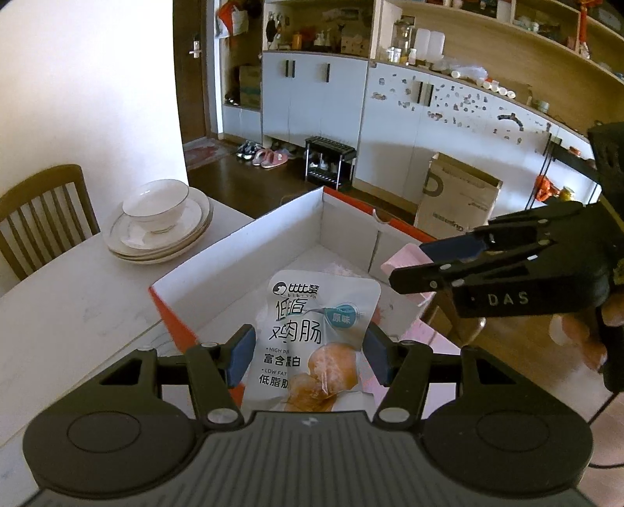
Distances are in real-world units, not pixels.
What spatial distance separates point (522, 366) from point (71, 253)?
1.707 meters

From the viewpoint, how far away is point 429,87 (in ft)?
4.634

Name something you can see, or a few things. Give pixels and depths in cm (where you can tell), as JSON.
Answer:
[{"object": "white snack pouch", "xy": [312, 335], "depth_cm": 14.4}, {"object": "white bowl", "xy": [154, 207], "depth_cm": 42.5}, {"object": "paper bag", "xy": [456, 199], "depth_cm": 151.9}, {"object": "white cardboard box", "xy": [273, 222], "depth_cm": 37.3}, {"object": "white table", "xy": [59, 312]}, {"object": "pink tray", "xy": [404, 257], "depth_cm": 21.4}]

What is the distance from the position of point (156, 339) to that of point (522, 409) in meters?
0.385

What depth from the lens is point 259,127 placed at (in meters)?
2.486

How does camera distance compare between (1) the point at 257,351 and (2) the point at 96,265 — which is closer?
(1) the point at 257,351

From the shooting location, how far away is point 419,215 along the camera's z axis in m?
1.739

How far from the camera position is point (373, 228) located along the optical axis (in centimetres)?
39.2

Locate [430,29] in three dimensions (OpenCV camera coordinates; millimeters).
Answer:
(818, -1561, 1370)

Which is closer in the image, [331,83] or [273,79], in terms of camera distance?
[331,83]

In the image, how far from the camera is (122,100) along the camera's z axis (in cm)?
83.5

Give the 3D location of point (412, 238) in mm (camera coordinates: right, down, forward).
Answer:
(132, -29, 356)

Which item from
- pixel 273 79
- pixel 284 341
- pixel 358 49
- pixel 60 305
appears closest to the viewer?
pixel 284 341

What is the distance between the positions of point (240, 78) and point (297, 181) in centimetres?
122.0

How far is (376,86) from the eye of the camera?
162.0cm

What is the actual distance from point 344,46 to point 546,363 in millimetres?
2389

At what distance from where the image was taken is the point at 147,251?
39.4cm

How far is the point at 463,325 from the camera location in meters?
0.392
